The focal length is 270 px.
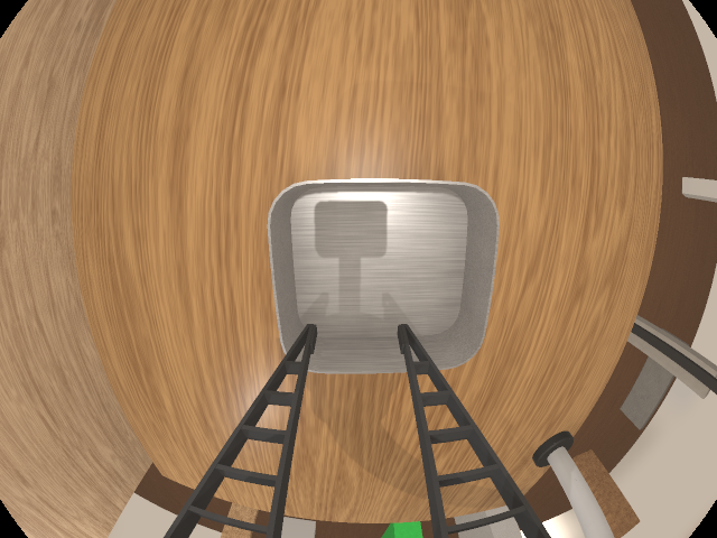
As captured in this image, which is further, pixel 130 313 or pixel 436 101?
pixel 130 313

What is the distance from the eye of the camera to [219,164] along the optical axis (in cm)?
21.4

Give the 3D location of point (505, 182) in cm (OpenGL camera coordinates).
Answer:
(14.1, 8.3, -21.7)

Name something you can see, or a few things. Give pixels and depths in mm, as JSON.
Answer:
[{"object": "bin", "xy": [383, 270], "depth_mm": 238}]

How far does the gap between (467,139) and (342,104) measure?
117mm

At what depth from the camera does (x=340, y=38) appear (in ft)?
0.596

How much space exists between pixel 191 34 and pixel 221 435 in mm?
537

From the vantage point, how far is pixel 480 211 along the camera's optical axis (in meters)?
0.195

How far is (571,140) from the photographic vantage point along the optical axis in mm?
201

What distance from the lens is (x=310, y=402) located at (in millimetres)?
285

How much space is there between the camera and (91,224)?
226 millimetres

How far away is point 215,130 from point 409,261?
0.737ft

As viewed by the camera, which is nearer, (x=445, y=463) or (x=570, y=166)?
(x=570, y=166)

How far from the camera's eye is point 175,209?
225 mm

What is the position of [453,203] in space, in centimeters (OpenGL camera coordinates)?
(8.4, 5.8, -22.1)

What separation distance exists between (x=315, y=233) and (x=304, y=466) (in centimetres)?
35.4

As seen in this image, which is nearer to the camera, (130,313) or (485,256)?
(485,256)

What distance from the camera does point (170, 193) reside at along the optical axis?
220mm
